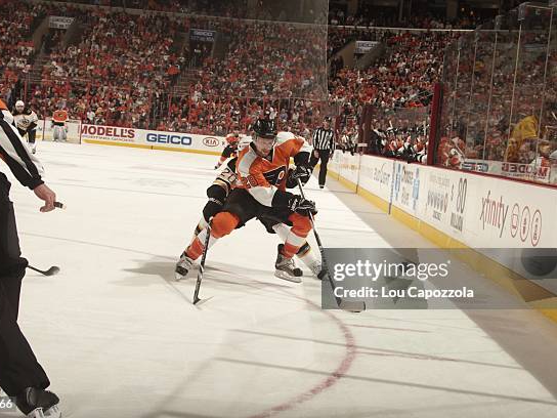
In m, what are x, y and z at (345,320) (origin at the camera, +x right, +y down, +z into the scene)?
(0.39, 0.64, 4.34)

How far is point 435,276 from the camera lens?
4.27 m

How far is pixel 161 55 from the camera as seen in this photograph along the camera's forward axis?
29469mm

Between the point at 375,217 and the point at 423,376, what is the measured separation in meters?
7.30

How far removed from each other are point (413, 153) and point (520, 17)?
15.5 feet

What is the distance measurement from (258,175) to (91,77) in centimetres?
2492

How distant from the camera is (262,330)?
13.2 ft

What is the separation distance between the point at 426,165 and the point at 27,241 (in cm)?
487

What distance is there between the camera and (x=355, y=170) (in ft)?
49.8

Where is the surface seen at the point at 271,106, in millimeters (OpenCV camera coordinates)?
(-200, -3082, 22422)

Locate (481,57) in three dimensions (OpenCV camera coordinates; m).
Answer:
(2.28, -1.69, 8.42)

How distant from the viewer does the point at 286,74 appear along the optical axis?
2362 cm

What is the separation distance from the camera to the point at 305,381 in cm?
316

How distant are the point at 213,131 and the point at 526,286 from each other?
1955cm

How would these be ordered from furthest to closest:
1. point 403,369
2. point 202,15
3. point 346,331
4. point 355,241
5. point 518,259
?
point 202,15
point 355,241
point 518,259
point 346,331
point 403,369

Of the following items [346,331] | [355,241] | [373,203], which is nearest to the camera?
[346,331]

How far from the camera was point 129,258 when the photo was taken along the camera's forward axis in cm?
593

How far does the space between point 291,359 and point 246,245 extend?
363 cm

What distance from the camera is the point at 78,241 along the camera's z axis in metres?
6.46

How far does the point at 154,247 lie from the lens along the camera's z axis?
6599 millimetres

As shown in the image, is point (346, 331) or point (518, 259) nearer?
point (346, 331)

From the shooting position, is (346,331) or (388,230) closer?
(346,331)

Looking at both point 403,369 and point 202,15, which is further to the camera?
point 202,15
